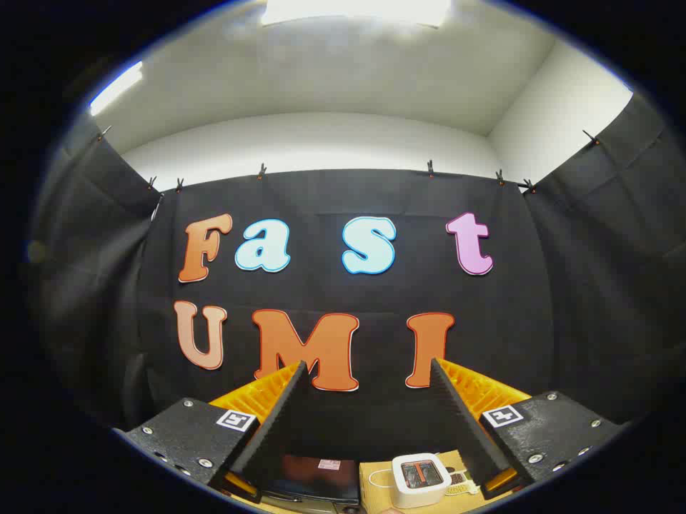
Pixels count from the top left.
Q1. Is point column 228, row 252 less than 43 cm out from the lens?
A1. no

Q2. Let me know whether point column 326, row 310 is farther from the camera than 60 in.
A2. no

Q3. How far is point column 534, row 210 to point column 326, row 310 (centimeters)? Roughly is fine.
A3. About 97 cm, straight-line.

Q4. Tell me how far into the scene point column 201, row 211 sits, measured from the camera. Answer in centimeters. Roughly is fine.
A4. Roughly 90 cm.

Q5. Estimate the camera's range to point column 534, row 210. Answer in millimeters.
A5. Roughly 738 mm from the viewpoint.

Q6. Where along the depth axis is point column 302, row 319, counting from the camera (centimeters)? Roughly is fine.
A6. I'd say 67 cm.

